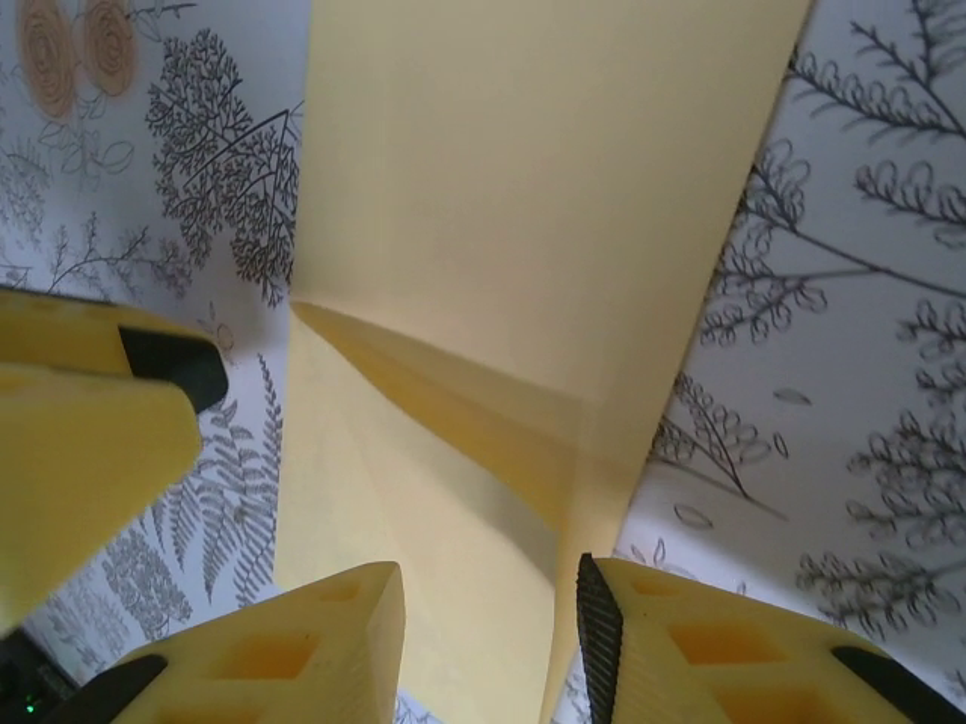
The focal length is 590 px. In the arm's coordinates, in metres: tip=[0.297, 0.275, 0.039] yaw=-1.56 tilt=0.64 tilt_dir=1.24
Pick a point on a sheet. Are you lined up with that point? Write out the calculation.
Sheet: at (559, 181)
Going straight down, the gripper lands at: (573, 516)
Gap right in the image ≈ -0.002 m
Gap up in the image ≈ 0.063 m
Image right, in the arm's axes = (cos(yaw), sin(yaw)) = (cos(-1.56), sin(-1.56)) = (0.011, -1.000)
Image up, in the arm's axes = (-sin(yaw), cos(yaw)) = (1.000, 0.011)
Move = gap right · image right + gap up · image up = -0.002 · (0.011, -1.000) + 0.063 · (1.000, 0.011) = (0.063, 0.003) m
New position = tip + move = (0.297, 0.275) + (0.063, 0.003) = (0.360, 0.278) m
Distance to move = √(0.063² + 0.003²) = 0.063 m
Lined up (within 0.02 m)? 0.063 ≥ 0.02, so no
